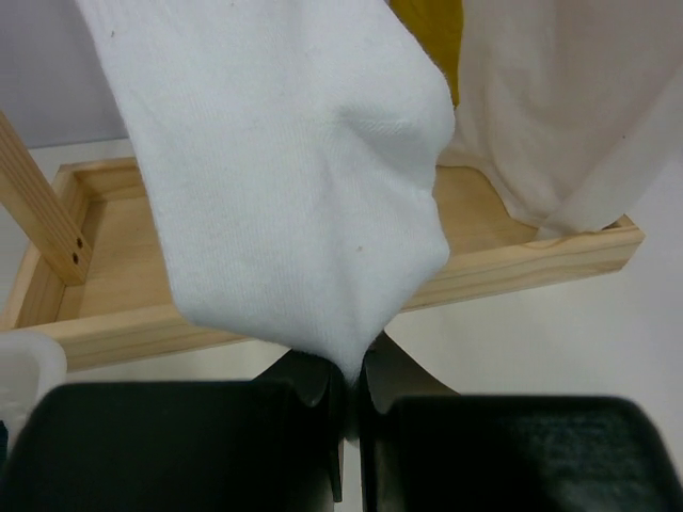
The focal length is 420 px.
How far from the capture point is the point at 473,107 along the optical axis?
0.457m

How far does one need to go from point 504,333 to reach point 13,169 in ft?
1.411

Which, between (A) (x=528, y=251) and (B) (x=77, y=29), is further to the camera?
(B) (x=77, y=29)

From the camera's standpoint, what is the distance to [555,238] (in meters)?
0.388

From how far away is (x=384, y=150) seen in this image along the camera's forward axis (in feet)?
0.340

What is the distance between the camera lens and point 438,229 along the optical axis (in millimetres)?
114

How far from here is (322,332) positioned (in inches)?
3.51

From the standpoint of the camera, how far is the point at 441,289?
38.1 cm

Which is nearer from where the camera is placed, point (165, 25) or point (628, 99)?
point (165, 25)

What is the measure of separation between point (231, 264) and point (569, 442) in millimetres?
71

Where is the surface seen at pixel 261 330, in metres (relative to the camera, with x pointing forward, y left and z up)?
(0.090, 0.018, -0.016)

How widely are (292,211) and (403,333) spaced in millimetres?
306

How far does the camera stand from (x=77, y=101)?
566mm

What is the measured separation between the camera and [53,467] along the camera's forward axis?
3.1 cm

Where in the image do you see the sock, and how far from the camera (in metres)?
(288, 181), 0.089 metres

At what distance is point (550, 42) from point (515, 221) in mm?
183

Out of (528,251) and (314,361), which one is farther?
(528,251)

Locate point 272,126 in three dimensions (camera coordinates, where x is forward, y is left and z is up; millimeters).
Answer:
(90, 16, 28)
